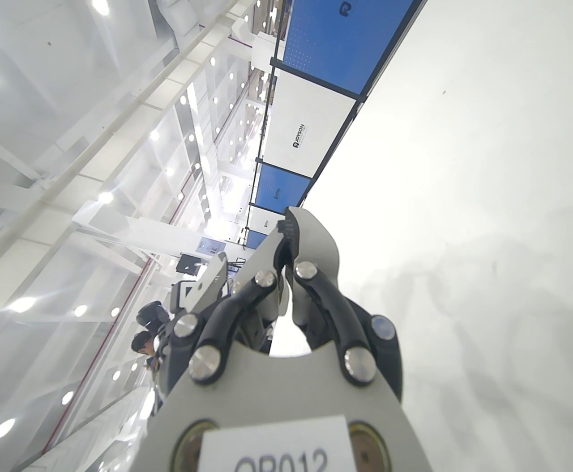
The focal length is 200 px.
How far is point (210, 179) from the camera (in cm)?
664.4
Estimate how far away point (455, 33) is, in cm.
20.4
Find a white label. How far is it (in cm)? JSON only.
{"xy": [317, 444], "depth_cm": 4.6}
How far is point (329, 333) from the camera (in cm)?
7.3
